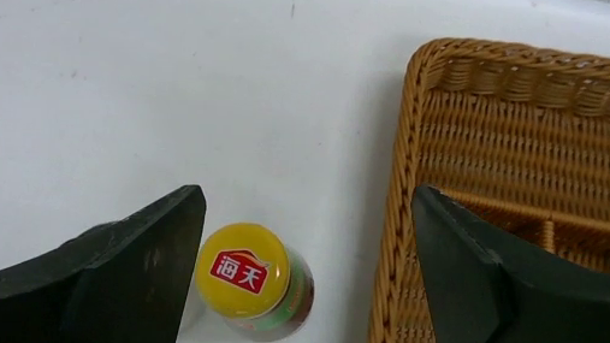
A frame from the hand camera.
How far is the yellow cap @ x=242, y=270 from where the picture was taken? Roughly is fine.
16 cm.
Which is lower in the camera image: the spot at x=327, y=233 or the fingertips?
The spot at x=327, y=233.
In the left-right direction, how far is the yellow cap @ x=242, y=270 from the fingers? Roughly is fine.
2 cm left.
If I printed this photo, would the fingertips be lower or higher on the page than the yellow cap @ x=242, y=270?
Higher.
